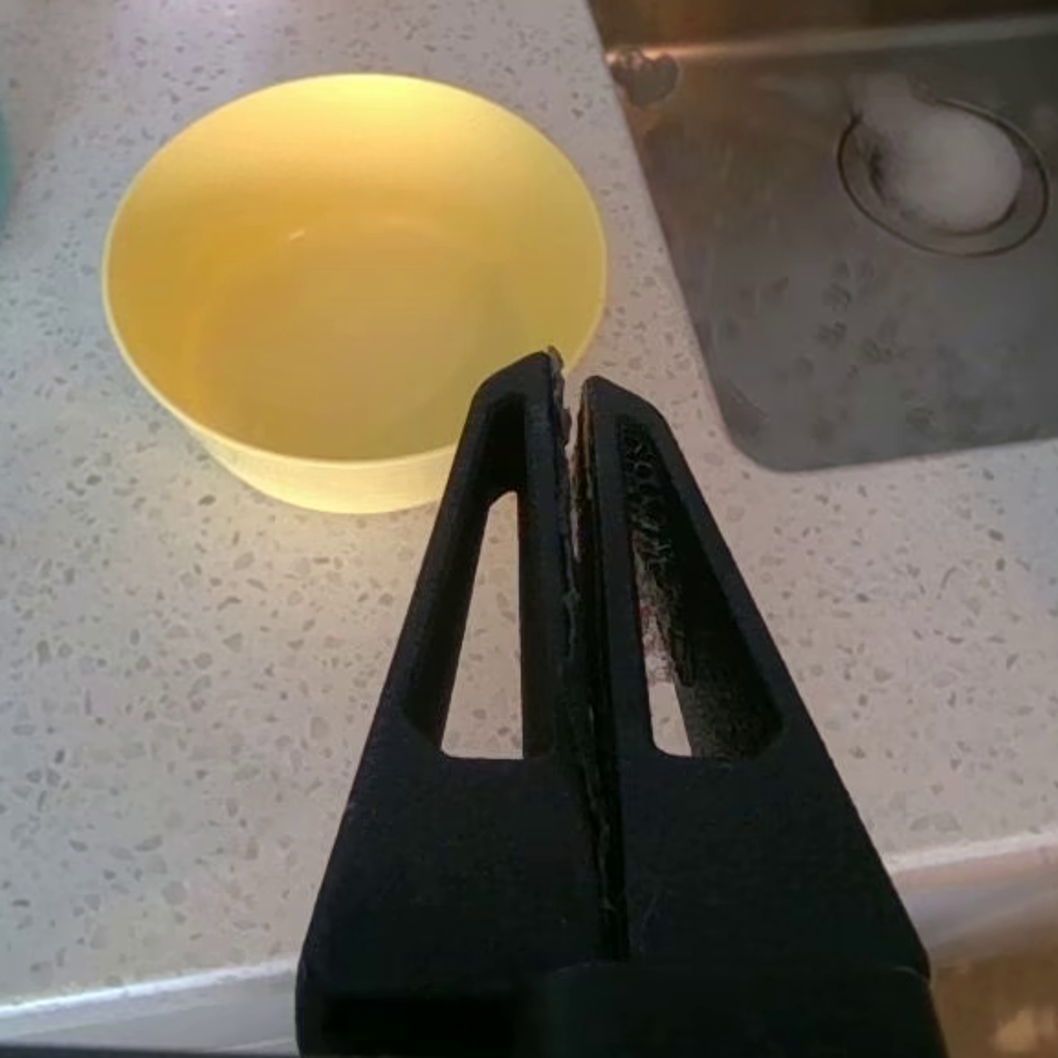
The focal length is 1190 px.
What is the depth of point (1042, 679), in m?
0.28
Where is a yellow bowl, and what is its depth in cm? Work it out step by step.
Position in the image: (352, 283)
Endpoints: (189, 432), (514, 111)
Apparent span = √((514 − 189)² + (432 − 111)²) = 457 px
Actual span ≈ 12.0 cm
Depth = focal length × actual span ÷ apparent span = 1190 × 12.0 ÷ 457 = 31.2 cm
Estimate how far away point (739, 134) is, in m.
0.64
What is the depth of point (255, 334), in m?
0.33
